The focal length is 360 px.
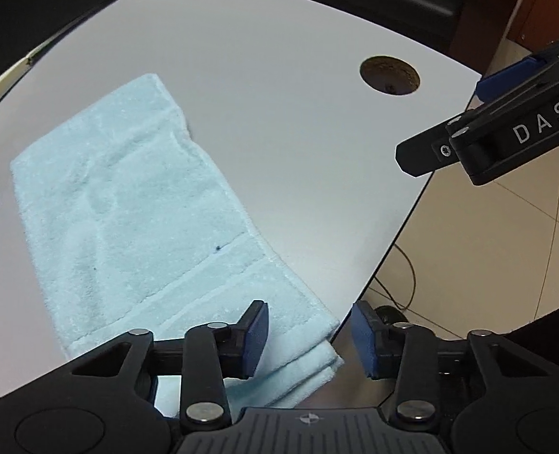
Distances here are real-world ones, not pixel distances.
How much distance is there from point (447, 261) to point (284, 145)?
0.924 meters

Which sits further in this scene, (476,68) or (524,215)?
(476,68)

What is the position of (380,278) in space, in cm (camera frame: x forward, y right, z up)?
(100.6, 28.9, -15.0)

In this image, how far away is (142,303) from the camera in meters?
0.205

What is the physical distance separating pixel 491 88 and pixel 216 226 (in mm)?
209

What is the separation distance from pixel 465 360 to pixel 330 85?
0.900 ft

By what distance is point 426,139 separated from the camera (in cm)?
15.1

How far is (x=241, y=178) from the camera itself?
260mm

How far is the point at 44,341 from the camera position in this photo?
0.207m

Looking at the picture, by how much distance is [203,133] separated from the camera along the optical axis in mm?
280

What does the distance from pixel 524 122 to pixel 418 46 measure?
305 mm

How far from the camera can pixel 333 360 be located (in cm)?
19.6

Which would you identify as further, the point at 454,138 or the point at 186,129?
the point at 186,129

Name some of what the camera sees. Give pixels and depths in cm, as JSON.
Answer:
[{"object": "pale towel", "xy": [125, 213], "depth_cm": 23.2}, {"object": "desk", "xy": [282, 50], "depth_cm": 33.0}]

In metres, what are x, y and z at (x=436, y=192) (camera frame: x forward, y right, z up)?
(1.137, 0.530, 0.115)

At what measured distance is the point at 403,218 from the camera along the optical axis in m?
0.242

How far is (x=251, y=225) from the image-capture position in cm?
23.0

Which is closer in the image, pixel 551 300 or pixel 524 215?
pixel 551 300
